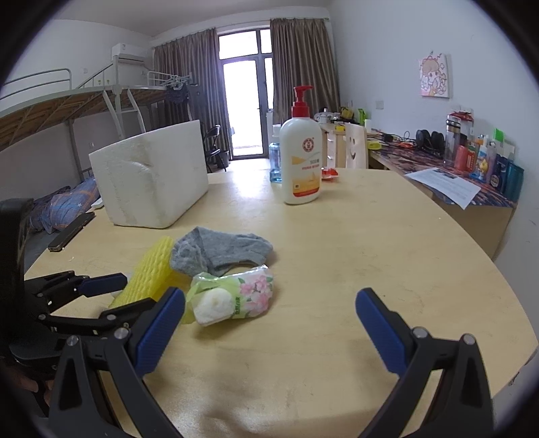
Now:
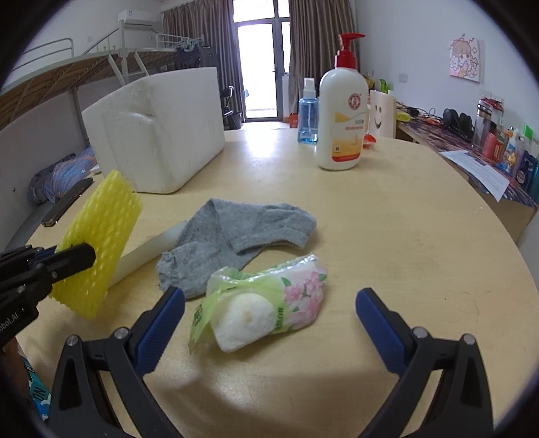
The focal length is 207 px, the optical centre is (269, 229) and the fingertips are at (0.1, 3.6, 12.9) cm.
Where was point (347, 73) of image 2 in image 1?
[301, 122]
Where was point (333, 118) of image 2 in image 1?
[290, 161]
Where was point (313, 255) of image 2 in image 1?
[264, 266]
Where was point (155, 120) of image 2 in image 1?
[152, 169]
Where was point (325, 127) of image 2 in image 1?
[285, 169]
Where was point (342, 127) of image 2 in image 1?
[299, 168]
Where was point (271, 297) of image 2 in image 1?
[230, 290]
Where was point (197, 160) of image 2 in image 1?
[185, 201]
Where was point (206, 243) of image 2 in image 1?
[192, 260]
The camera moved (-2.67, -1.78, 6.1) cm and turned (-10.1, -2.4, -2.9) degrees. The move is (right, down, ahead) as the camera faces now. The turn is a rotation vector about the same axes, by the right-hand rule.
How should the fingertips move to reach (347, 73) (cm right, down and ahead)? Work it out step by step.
In image 1: (301, 122)
Lens distortion: too large to triangulate
Depth ≈ 18.3 cm
Right of the camera ≈ 9.4 cm
Down from the camera ≈ -18.8 cm
Offset = (right, down, depth) − fingertips = (9.4, -18.8, 18.3) − (0.1, 3.6, 12.9) = (9.3, -22.4, 5.4) cm
Is that point where the fingertips would close? no
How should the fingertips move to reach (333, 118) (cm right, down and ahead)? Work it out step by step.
In image 1: (290, 161)
Lens distortion: too large to triangulate
Depth ≈ 22.2 cm
Right of the camera ≈ 7.9 cm
Down from the camera ≈ -13.8 cm
Offset = (right, down, depth) − fingertips = (7.9, -13.8, 22.2) − (0.1, 3.6, 12.9) = (7.8, -17.4, 9.3) cm
Is that point where the fingertips would close? no
